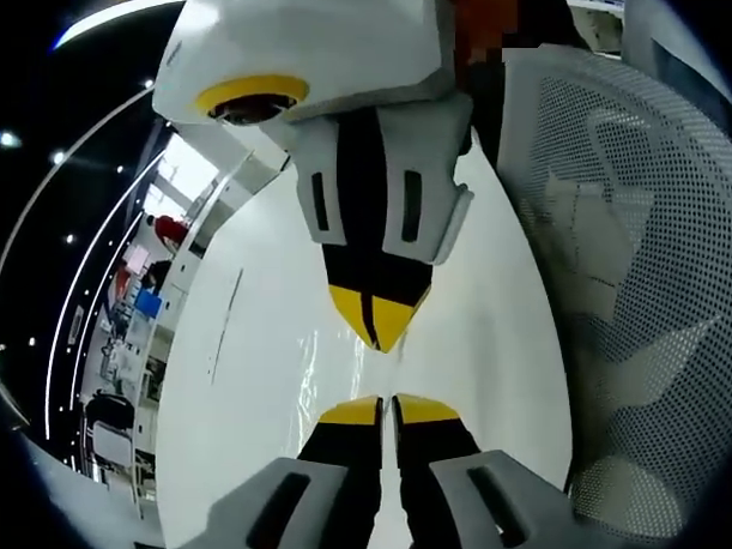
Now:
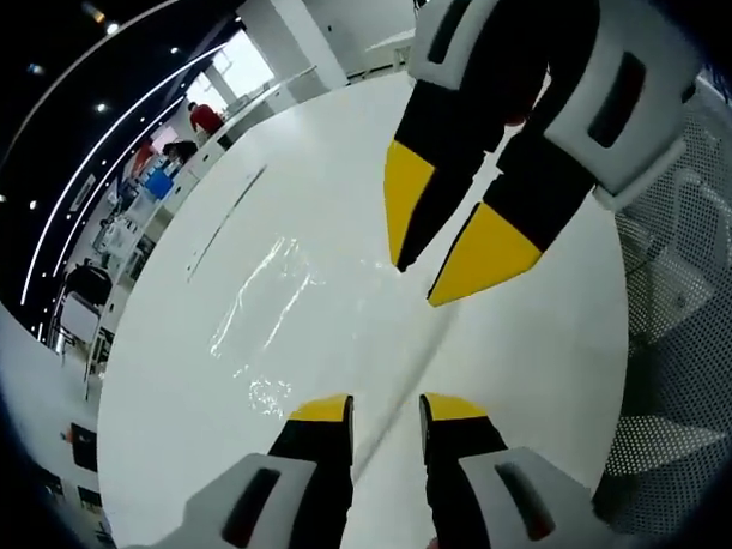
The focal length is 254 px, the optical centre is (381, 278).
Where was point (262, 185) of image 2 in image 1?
[246, 285]
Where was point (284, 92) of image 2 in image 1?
[234, 185]
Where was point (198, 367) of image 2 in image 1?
[244, 445]
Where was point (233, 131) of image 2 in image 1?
[200, 236]
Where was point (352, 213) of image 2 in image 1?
[322, 290]
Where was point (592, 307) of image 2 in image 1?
[512, 289]
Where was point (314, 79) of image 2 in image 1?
[257, 164]
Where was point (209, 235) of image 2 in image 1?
[216, 340]
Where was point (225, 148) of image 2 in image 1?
[200, 255]
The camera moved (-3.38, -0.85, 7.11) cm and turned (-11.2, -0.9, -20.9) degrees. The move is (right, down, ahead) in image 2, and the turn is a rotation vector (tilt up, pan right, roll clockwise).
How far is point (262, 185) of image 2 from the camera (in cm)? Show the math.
Same point in image 1: (246, 285)
Lens distortion: too large to triangulate
Depth by eye ≈ 42.6 cm
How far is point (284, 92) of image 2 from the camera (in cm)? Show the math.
Same point in image 1: (234, 185)
Lens distortion: too large to triangulate
Depth by eye ≈ 248.6 cm
